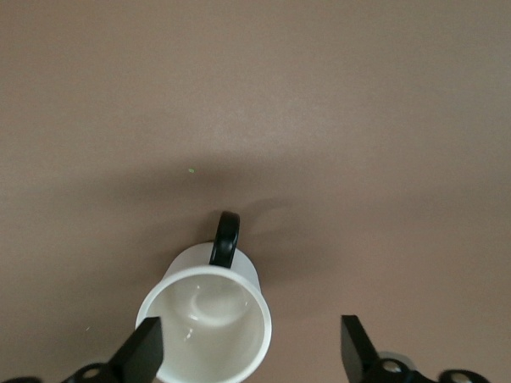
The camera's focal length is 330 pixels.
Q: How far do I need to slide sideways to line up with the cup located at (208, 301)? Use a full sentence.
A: The lateral shift required before the jaws line up with the cup located at (208, 301) is 5 cm to the left.
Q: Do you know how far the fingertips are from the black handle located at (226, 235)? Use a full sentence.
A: The gap from the gripper tips to the black handle located at (226, 235) is around 11 cm.
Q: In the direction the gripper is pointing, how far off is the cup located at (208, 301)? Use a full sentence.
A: Looking down the gripper's axis, the fingertips are behind the cup located at (208, 301) by 15 cm.
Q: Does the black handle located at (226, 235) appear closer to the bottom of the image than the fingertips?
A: No.
